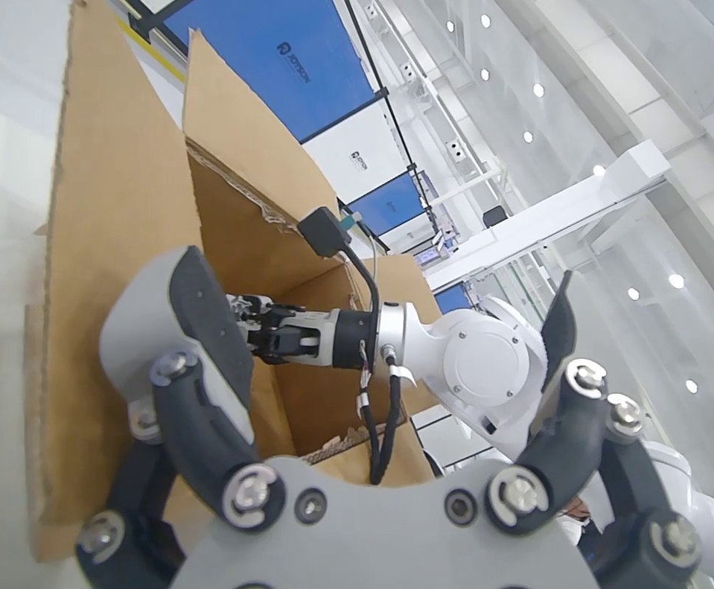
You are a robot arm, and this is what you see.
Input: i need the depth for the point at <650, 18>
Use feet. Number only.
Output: 12.2
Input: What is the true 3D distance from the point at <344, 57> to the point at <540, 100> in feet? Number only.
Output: 15.0
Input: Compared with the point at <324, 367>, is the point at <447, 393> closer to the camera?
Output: yes
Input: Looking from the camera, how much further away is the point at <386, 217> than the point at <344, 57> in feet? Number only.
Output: 7.8
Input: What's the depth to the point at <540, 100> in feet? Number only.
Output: 17.5
